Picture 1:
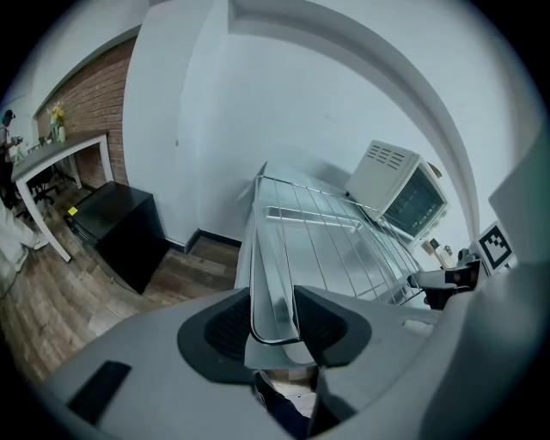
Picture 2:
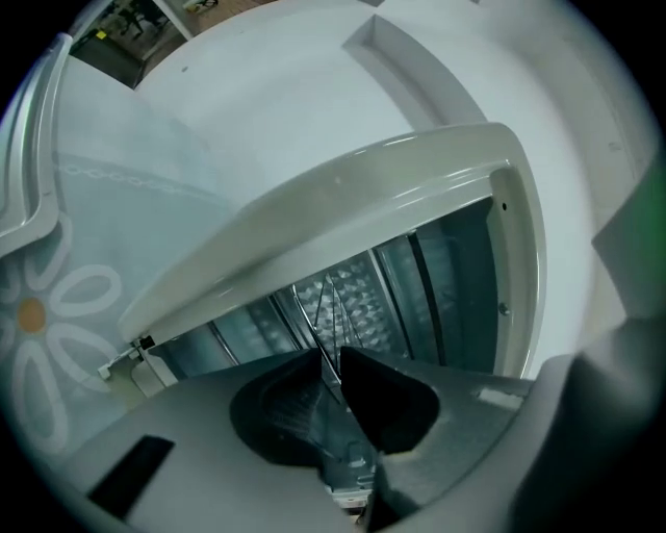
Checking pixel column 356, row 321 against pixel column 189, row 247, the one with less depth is pixel column 189, row 247.
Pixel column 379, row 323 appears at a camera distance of 30.6 centimetres.
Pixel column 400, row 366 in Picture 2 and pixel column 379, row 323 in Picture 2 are 25.4 centimetres apart.
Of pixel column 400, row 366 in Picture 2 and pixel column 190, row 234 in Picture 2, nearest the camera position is pixel column 400, row 366 in Picture 2.
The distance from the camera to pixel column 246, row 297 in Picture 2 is 5.1 centimetres.
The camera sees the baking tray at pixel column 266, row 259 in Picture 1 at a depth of 14.9 centimetres.
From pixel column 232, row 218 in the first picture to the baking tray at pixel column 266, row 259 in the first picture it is 76.8 centimetres.
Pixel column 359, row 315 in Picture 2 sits 30.3 centimetres from the camera.
